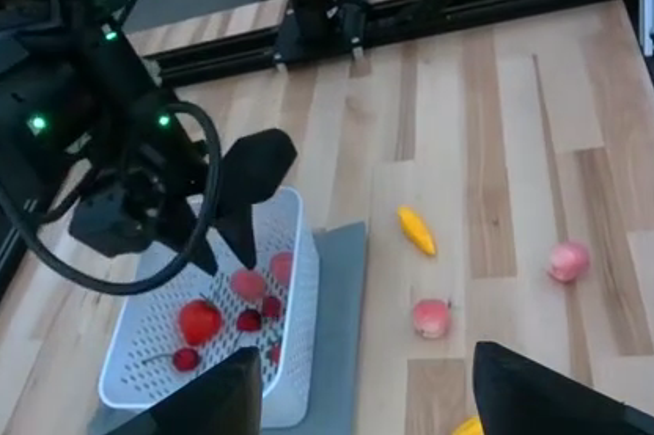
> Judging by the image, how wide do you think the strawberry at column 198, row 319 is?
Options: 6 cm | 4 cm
4 cm
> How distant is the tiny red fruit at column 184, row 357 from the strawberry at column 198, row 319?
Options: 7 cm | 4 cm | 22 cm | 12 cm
4 cm
